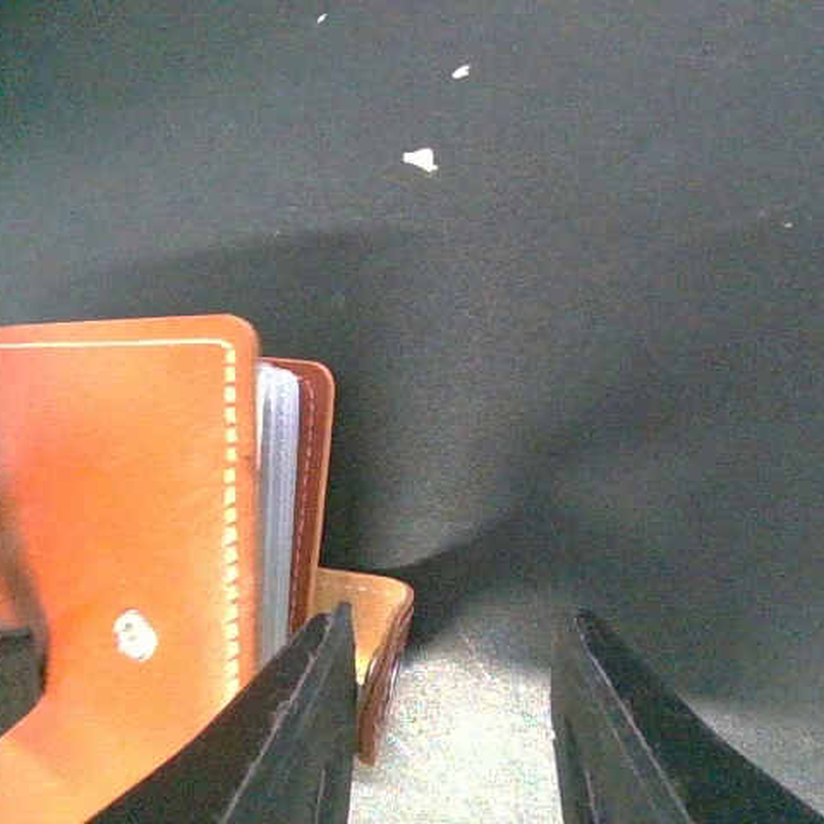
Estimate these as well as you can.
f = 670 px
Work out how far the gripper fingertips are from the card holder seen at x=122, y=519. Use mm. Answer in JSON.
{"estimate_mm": 63}

